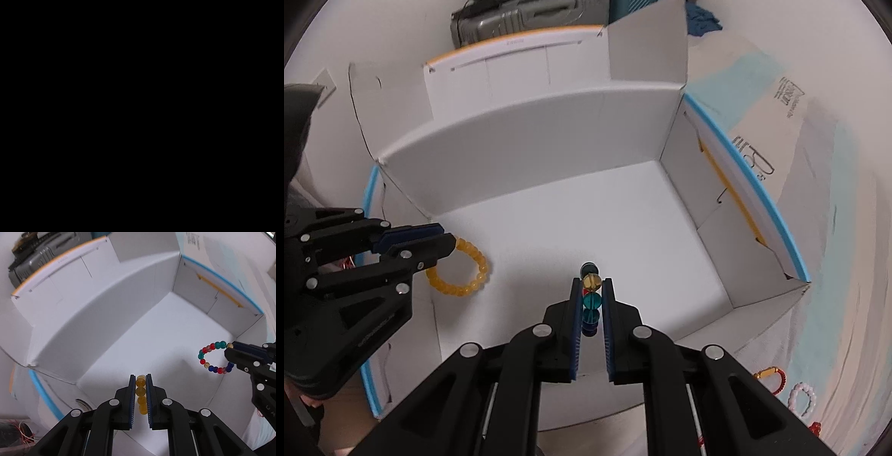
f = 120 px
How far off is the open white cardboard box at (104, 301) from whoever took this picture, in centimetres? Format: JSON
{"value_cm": 15.2}

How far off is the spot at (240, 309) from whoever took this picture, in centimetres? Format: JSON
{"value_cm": 19.6}

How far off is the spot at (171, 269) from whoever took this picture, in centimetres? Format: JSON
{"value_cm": 22.7}

